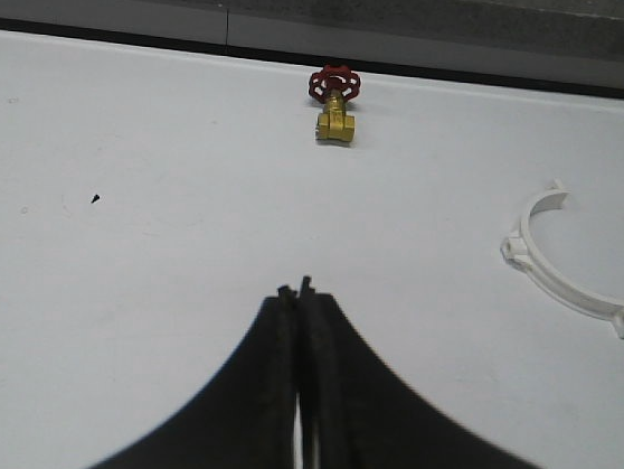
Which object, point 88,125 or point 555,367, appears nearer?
point 555,367

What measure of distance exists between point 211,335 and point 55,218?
0.511 ft

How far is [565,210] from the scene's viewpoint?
1.654ft

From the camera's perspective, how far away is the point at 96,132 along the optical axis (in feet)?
1.580

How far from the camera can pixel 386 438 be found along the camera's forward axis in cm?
6.9

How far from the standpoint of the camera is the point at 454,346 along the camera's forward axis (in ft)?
1.288

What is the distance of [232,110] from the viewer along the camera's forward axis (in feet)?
1.743

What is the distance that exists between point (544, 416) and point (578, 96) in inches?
16.29

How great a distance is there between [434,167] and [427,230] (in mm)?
84

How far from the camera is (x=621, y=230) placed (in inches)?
19.64

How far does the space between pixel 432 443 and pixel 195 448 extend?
28mm

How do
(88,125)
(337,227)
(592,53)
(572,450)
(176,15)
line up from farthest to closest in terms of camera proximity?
1. (592,53)
2. (176,15)
3. (88,125)
4. (337,227)
5. (572,450)

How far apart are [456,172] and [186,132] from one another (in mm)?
255

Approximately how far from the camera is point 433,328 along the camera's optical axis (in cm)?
40.0

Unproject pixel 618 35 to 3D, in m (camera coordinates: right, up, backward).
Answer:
(0.321, 0.209, -0.579)

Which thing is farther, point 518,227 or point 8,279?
point 518,227

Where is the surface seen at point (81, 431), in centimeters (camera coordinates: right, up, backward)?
(-13.2, -11.2, -31.7)

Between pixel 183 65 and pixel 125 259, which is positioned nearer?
pixel 125 259

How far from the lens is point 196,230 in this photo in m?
0.426

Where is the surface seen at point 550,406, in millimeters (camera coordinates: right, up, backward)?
(156, -112, -373)

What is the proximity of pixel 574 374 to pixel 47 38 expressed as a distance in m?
0.573

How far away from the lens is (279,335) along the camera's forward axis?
106 mm

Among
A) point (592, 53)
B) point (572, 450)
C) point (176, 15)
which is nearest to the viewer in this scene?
point (572, 450)
